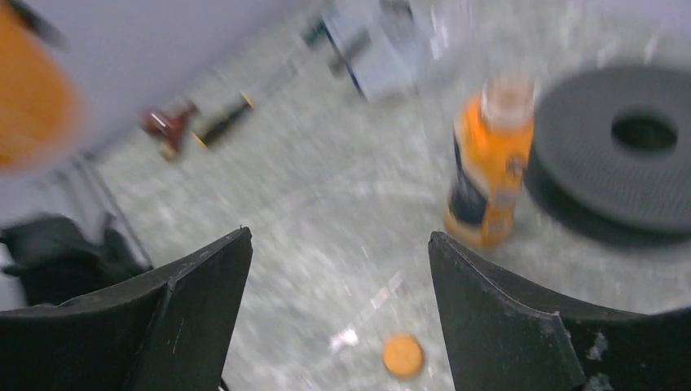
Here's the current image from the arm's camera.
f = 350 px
With respect to the short stubby orange bottle, the fingertips show up on the left side of the frame.
Toward the short stubby orange bottle near (493, 132), the black disc near (613, 117) needs a camera-frame move of 6.8 in left, 1.5 in down and 4.9 in back.
